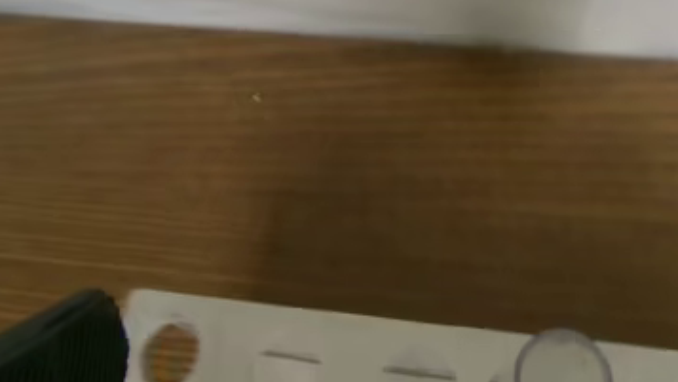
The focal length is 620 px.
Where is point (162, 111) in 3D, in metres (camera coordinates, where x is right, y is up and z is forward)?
(-0.083, 0.039, 0.306)

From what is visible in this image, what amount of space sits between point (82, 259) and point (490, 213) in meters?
0.174

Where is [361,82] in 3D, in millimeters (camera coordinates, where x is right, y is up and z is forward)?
(11, 51, 291)

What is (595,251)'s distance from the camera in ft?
0.785

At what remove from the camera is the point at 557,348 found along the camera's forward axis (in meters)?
0.144

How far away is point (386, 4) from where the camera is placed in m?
0.278

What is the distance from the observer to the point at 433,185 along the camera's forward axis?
26.4 cm

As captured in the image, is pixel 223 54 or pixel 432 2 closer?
pixel 432 2

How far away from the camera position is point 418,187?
265mm

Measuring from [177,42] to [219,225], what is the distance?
10.5 cm

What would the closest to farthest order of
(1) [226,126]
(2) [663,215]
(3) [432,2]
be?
(2) [663,215] → (3) [432,2] → (1) [226,126]

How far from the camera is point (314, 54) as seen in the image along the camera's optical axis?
30.3cm

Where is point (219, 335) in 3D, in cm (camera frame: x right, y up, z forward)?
(-2.9, -3.6, 16.5)

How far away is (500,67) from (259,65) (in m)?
0.117

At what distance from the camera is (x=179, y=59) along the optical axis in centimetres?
31.8

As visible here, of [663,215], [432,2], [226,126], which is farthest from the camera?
[226,126]

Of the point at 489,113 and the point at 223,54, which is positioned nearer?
the point at 489,113

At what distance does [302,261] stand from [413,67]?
0.103 m

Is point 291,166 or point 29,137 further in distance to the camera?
point 29,137

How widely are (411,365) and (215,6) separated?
0.220 meters

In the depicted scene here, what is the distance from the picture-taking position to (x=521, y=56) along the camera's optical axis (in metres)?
0.281

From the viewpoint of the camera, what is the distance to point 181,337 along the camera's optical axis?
0.168 metres

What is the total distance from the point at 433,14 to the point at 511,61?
0.043 meters
